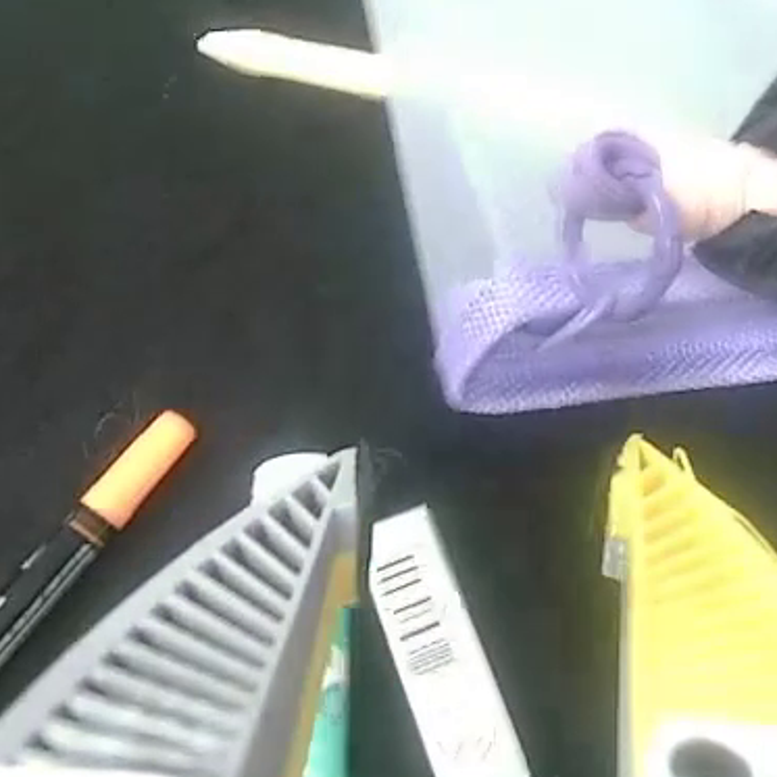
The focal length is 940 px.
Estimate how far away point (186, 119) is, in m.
0.278
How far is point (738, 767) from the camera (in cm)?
7.4
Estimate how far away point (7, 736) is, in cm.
7.8
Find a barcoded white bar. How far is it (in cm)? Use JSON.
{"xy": [459, 711], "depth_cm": 17.0}
